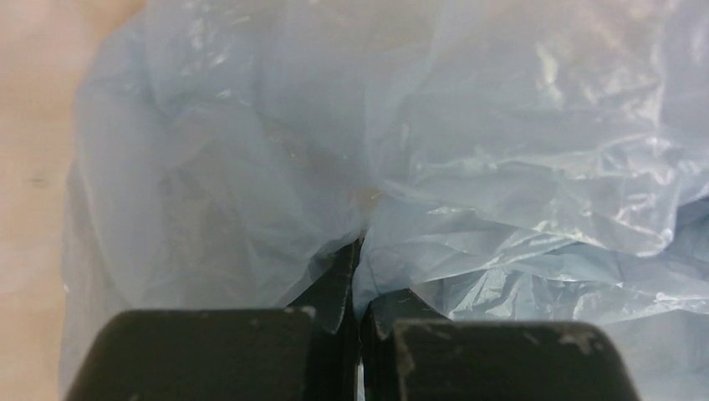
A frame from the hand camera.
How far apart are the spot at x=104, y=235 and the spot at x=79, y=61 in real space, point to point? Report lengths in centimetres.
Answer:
About 4.2 centimetres, straight-line.
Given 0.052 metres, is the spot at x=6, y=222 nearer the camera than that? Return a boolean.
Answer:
false
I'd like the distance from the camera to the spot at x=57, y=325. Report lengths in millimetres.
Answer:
It's roughly 95 millimetres from the lens.
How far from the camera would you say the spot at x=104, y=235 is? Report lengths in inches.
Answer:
Depth: 3.6 inches.
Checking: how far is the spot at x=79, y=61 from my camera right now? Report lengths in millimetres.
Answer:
Estimated at 76 millimetres.
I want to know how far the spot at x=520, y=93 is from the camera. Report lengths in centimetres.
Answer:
12.1 centimetres.
